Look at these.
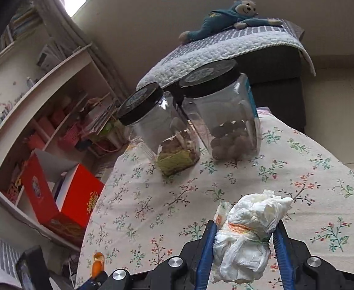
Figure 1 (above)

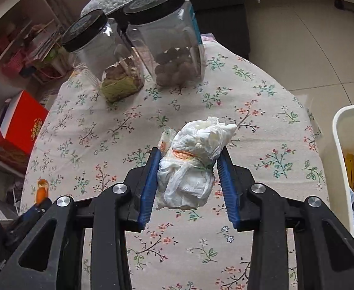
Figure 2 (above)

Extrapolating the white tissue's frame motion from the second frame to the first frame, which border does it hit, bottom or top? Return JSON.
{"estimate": "bottom"}
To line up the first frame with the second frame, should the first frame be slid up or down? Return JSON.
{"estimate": "up"}
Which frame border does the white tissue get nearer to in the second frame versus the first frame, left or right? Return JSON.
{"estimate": "left"}
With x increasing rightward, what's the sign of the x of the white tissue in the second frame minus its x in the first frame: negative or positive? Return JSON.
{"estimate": "negative"}
